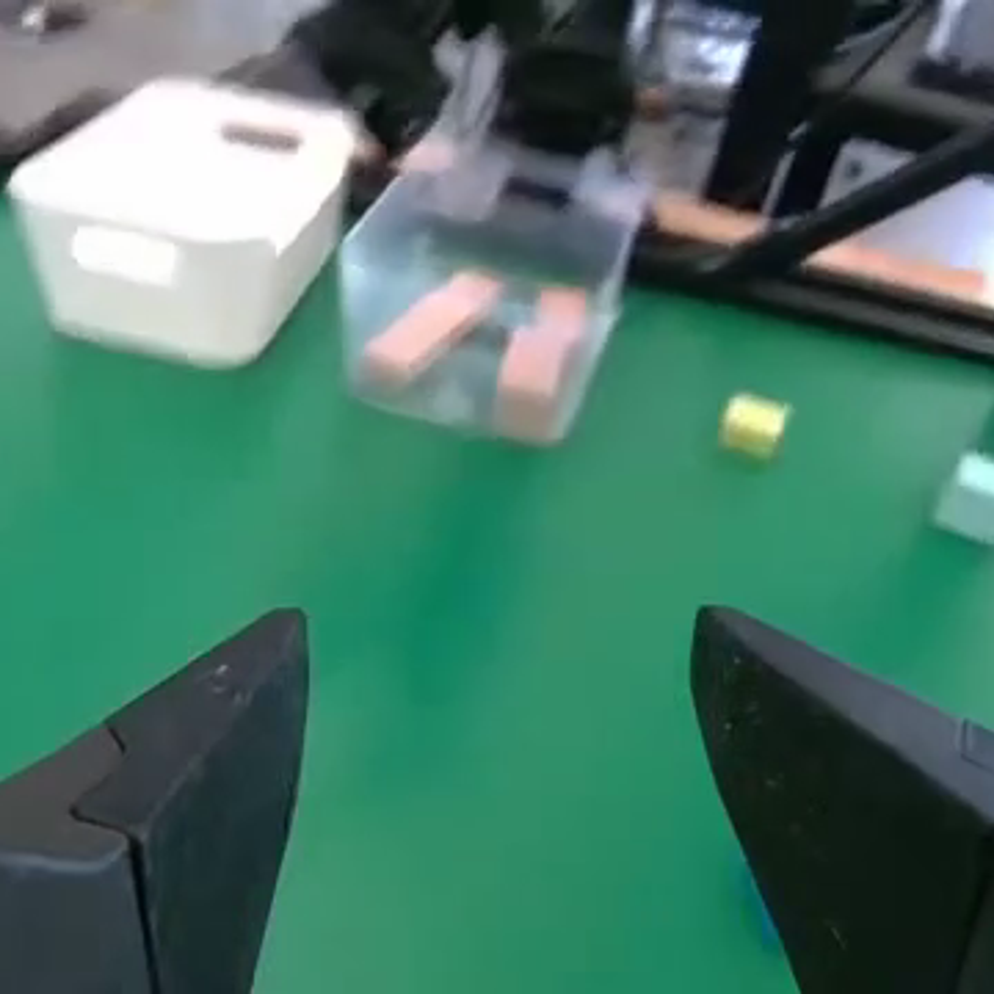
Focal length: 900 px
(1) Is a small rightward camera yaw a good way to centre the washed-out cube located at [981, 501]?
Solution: Yes.
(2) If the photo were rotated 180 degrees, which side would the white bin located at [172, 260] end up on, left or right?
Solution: Right.
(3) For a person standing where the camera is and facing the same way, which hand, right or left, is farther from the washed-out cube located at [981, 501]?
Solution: Left.
